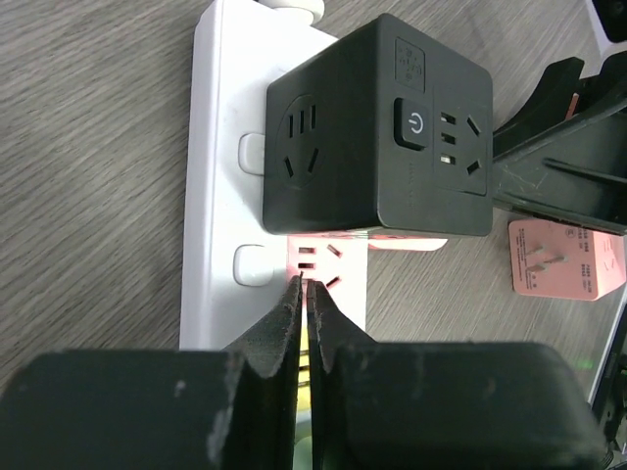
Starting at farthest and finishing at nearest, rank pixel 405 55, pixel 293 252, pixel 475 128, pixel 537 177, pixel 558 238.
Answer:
pixel 558 238, pixel 537 177, pixel 293 252, pixel 475 128, pixel 405 55

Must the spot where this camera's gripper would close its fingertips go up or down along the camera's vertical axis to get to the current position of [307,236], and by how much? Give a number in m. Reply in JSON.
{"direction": "up", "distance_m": 0.018}

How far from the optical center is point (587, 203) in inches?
7.45

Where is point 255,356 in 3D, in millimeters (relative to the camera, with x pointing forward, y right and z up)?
(74, -11, -23)

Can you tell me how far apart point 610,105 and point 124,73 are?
213 mm

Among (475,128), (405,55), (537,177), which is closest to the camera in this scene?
(405,55)

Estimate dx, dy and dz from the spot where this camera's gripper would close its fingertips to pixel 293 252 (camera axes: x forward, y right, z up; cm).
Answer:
(0.3, -0.5, 1.2)

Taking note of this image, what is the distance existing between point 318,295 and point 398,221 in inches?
1.34

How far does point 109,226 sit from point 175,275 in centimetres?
3.1

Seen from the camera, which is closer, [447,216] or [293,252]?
[447,216]

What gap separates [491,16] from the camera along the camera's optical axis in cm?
29.9

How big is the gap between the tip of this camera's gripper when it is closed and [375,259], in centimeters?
8.2

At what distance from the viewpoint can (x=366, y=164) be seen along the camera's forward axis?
10.3cm

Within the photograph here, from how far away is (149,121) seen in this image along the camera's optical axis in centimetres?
15.1

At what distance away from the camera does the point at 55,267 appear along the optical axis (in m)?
0.13

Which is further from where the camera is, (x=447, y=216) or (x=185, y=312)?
(x=185, y=312)

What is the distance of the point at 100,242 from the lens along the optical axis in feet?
0.46

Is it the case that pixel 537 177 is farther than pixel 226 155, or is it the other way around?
pixel 537 177

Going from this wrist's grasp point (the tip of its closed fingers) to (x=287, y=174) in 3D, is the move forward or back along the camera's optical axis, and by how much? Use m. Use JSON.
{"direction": "back", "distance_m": 0.018}

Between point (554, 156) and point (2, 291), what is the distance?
0.23 m

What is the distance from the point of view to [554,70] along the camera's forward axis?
24.3 cm

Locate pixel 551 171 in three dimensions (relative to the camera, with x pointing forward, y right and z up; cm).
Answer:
(18.5, 11.5, 3.2)

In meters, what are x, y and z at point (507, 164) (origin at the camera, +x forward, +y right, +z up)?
(0.182, 0.092, 0.035)

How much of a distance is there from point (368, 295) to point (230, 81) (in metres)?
0.13

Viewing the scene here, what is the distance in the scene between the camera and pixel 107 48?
142 millimetres

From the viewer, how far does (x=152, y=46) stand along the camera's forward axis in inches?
5.98
